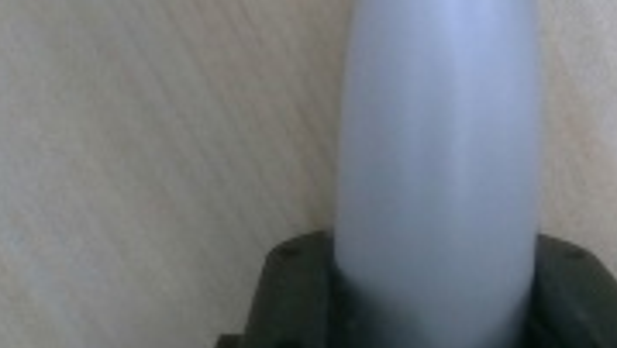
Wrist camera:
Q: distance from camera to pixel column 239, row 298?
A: approx. 11.4 cm
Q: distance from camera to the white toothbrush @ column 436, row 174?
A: approx. 7.6 cm
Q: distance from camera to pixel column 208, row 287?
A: approx. 11.4 cm
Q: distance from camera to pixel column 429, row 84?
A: approx. 7.6 cm
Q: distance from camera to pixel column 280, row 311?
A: approx. 7.5 cm
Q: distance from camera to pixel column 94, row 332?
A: approx. 11.7 cm
